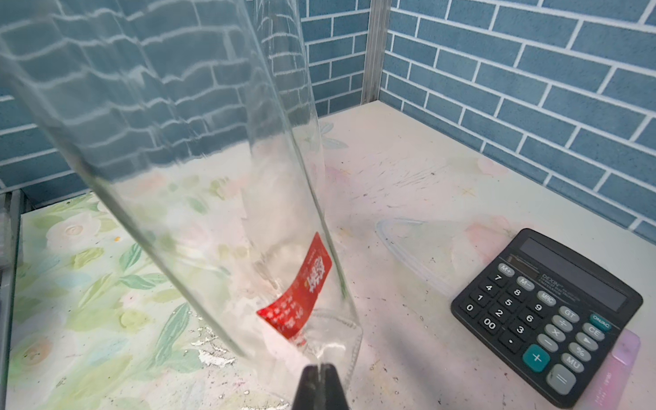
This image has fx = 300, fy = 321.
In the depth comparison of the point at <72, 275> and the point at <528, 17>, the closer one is the point at <72, 275>.
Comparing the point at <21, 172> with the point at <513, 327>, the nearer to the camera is the point at <513, 327>.
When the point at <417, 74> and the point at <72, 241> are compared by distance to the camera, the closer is the point at <72, 241>.
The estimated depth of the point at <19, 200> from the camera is 43.0 cm.
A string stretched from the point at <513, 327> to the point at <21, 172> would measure 69.3 cm.
